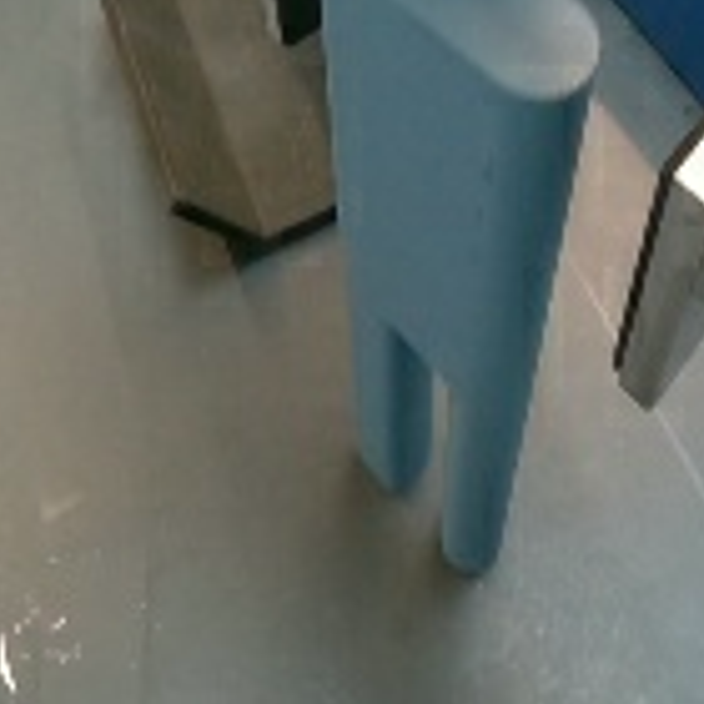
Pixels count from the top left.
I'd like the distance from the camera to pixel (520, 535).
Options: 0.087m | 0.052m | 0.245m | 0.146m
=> 0.245m
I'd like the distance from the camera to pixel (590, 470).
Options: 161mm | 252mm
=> 252mm
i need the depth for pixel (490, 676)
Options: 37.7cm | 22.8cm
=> 22.8cm
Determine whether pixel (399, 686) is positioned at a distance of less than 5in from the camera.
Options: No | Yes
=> No
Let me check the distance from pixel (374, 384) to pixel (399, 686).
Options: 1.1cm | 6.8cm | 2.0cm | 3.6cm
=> 6.8cm
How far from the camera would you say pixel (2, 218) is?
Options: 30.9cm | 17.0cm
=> 30.9cm
